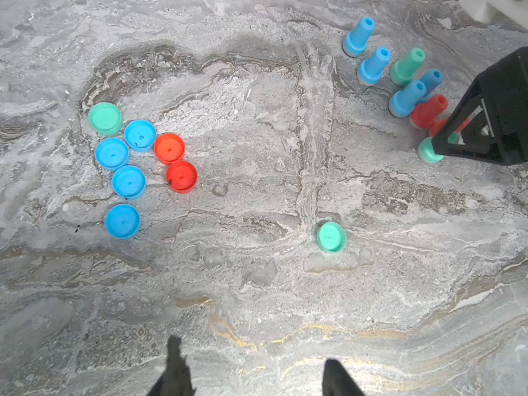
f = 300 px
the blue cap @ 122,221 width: 2.7 centimeters
